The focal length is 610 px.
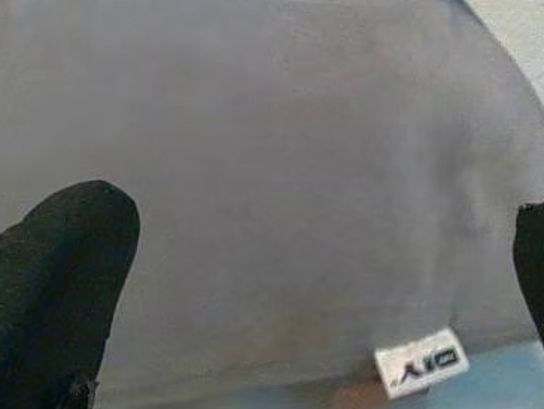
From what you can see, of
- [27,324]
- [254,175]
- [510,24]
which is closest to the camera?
[27,324]

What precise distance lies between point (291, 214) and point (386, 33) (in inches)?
2.70

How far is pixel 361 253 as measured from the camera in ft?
0.624

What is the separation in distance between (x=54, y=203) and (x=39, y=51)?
5.64 inches

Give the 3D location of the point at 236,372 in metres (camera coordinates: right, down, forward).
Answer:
(-0.011, 0.054, 0.200)

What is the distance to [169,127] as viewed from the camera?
190 millimetres

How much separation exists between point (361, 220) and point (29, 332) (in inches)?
5.33

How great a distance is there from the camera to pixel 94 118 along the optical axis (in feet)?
0.641

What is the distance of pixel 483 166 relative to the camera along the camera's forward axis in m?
0.195

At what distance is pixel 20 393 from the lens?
0.064m

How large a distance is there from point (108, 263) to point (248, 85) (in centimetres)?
11.3

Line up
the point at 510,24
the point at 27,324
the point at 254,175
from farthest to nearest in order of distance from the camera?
the point at 510,24
the point at 254,175
the point at 27,324

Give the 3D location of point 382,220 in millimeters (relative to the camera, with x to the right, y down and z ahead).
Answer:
(35, 5, 189)

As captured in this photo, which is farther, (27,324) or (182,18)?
(182,18)

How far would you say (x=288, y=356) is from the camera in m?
0.198

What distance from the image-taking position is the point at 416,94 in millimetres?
192

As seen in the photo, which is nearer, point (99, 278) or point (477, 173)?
point (99, 278)

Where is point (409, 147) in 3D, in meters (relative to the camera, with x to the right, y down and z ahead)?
(0.043, -0.018, 0.190)

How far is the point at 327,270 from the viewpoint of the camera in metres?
0.191

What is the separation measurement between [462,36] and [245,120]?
0.081 metres

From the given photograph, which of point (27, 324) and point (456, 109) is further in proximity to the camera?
point (456, 109)

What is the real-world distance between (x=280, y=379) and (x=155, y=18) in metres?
0.129

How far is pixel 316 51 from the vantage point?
19.4 centimetres
